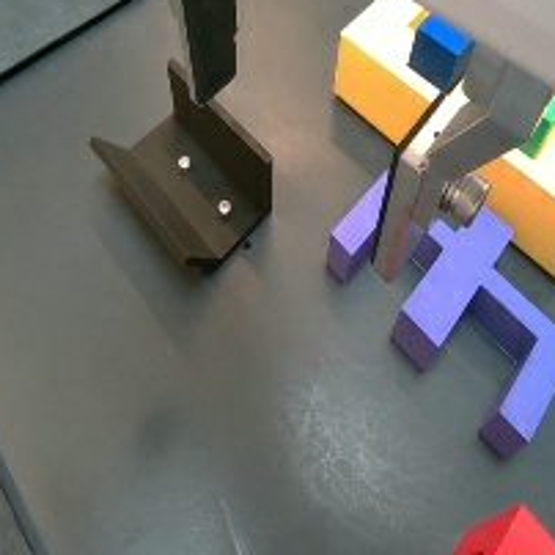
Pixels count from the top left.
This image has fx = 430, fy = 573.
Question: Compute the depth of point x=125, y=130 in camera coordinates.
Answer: 15.1 inches.

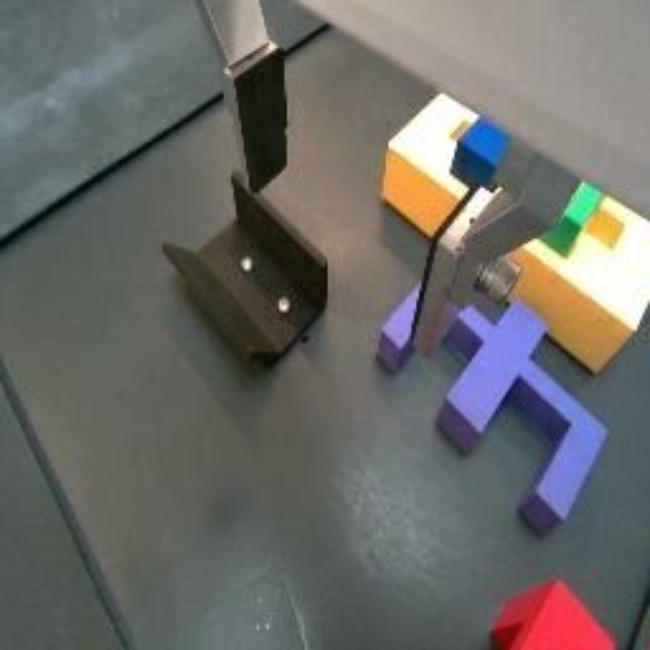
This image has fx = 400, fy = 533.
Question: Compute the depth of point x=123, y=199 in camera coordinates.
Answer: 16.6 inches.

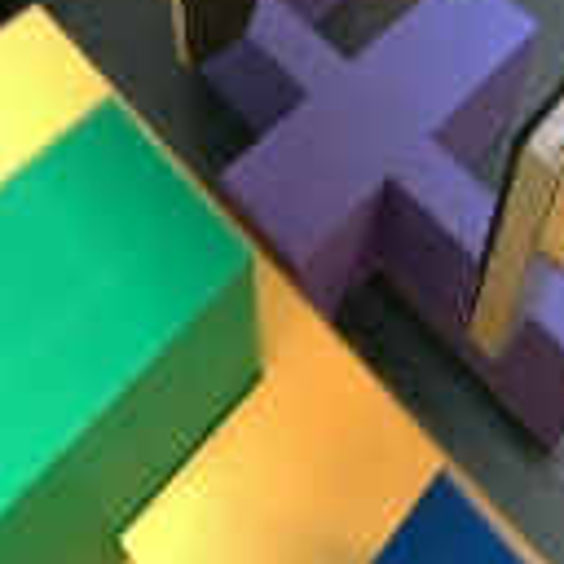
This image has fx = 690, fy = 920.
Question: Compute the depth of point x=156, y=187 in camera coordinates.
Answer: 4.3 inches.

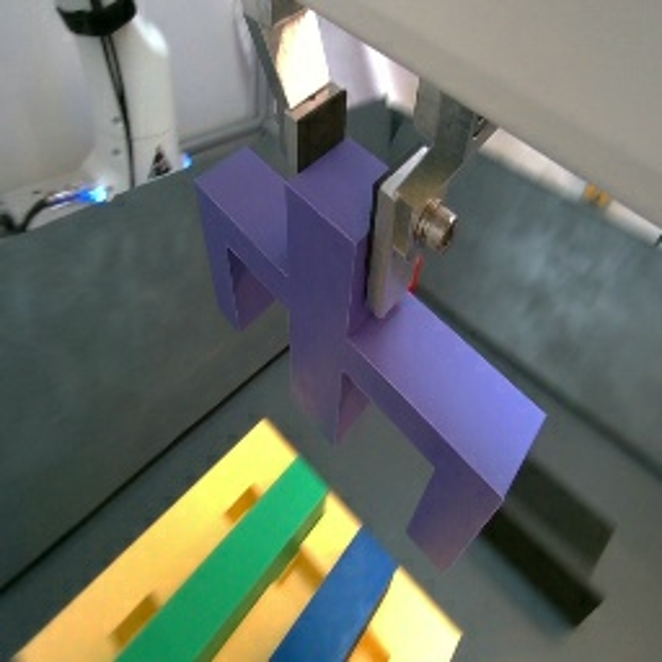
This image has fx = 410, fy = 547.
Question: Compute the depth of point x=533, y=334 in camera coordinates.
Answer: 23.3 inches.

